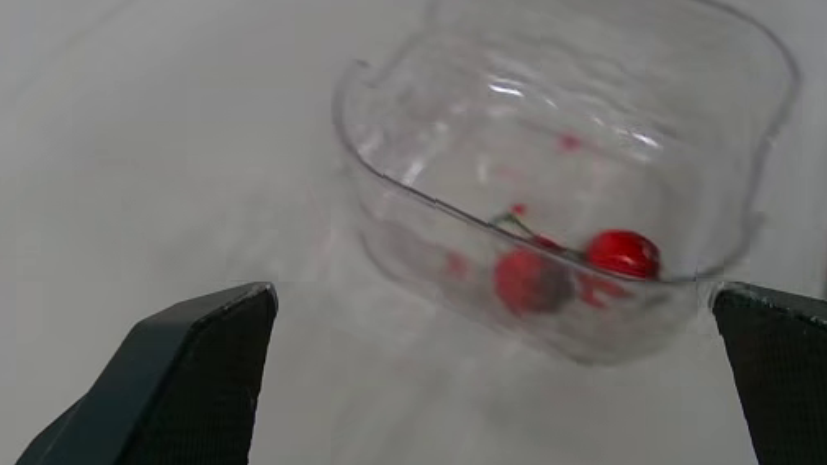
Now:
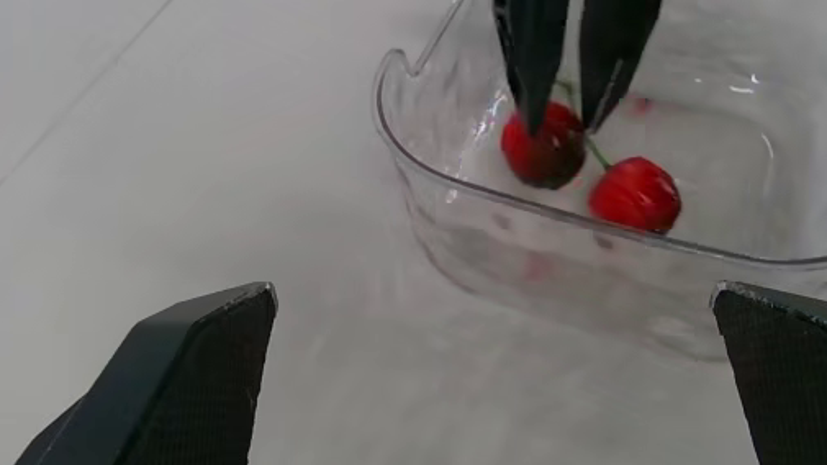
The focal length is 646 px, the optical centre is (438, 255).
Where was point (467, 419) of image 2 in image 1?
[377, 384]
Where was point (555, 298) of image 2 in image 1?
[466, 294]
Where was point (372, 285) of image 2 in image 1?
[311, 263]
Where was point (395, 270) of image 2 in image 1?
[333, 253]
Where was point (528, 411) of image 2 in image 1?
[429, 383]
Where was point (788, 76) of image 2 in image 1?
[689, 137]
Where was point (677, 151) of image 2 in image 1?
[587, 186]
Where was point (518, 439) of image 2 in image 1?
[417, 405]
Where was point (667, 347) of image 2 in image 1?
[552, 345]
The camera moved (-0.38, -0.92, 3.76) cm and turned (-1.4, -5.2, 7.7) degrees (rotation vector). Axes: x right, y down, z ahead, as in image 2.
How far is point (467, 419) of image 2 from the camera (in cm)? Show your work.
Match in image 1: (377, 384)
Lens distortion: small
Without the rotation = (377, 384) rotated by (1.4, 5.2, -7.7) degrees = (452, 370)
Shift in y = 370 - 419 = -49 px
Pixels from centre = 370 - 255 = 115 px
Depth = (focal length * move down - pixels from centre * move ahead) / shift = (646 * (-0.92) - 115 * 3.76) / (-49) = (-594.32 - 432.4) / (-49) = -1026.72 / (-49) = 21.0 cm
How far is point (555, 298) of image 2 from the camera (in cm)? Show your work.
Match in image 1: (466, 294)
Lens distortion: small
Without the rotation = (466, 294) rotated by (1.4, 5.2, -7.7) degrees = (529, 270)
Shift in y = 270 - 298 = -28 px
Pixels from centre = 270 - 255 = 15 px
Depth = (focal length * move down - pixels from centre * move ahead) / shift = (646 * (-0.92) - 15 * 3.76) / (-28) = (-594.32 - 56.4) / (-28) = -650.72 / (-28) = 23.2 cm
